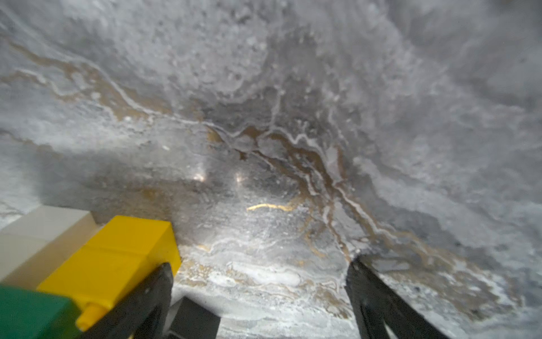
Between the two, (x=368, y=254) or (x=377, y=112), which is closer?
(x=377, y=112)

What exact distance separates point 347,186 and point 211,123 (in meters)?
0.059

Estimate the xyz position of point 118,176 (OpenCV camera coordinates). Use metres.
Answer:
(-0.069, 0.005, 0.091)

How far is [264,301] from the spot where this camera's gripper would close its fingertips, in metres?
0.038

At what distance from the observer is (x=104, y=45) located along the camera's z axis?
66 mm

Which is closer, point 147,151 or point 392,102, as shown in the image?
point 392,102

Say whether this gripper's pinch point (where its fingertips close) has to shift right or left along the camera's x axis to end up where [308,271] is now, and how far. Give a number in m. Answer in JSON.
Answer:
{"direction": "right", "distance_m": 0.024}

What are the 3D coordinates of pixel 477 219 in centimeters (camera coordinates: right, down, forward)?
(8.5, 2.0, 7.5)

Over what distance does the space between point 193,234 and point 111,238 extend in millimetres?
36

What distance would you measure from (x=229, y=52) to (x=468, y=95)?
7.5 centimetres

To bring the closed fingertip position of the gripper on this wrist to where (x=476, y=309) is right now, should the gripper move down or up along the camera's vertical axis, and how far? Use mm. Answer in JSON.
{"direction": "down", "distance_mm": 18}

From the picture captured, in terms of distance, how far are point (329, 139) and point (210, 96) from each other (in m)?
0.046

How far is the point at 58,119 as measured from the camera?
0.267ft

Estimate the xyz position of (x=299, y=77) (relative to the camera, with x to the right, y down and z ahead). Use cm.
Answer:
(1.2, -2.7, 6.1)

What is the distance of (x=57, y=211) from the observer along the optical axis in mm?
104

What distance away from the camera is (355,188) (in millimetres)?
76

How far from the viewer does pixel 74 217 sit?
102 mm

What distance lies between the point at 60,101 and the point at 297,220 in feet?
0.363

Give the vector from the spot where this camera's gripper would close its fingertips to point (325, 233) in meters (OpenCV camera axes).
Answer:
(0.029, -0.021, -0.006)

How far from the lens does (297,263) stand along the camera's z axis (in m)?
0.101

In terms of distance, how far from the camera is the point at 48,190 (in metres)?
0.102

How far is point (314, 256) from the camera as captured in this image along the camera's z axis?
0.317ft

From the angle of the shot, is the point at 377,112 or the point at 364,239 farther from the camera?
the point at 364,239

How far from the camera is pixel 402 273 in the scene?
0.305 feet

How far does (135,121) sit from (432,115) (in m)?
0.107
